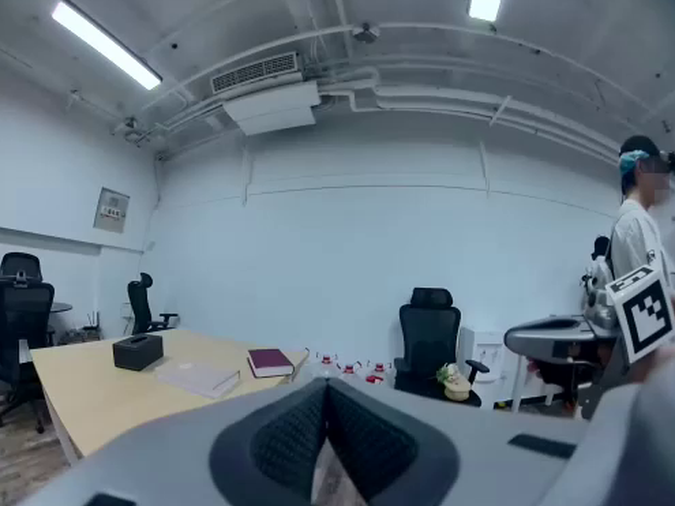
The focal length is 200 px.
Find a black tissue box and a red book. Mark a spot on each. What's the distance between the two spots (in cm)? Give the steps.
Black tissue box: at (138, 352), depth ≈ 59.0 cm
Red book: at (265, 362), depth ≈ 79.3 cm
Gap across the image ≈ 45.7 cm
Depth gap = 79.3 - 59.0 = 20.3 cm
Distance = √(gap across the image² + depth gap²) = √(45.7² + 20.3²) = 50.0 cm
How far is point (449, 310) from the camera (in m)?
1.525
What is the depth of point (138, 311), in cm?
179.7
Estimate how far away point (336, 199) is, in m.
1.961
